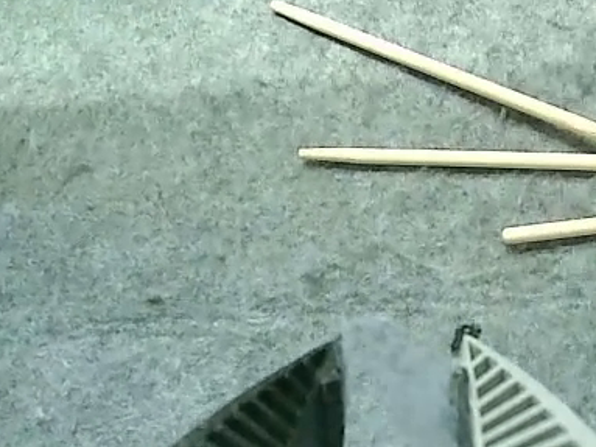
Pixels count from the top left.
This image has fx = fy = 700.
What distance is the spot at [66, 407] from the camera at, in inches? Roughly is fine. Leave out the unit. 11
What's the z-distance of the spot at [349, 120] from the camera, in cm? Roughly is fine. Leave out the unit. 27
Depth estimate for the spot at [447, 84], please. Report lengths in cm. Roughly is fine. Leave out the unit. 26
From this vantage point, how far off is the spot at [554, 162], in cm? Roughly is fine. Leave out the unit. 24
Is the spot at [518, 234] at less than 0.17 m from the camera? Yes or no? No
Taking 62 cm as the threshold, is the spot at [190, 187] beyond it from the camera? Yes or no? No
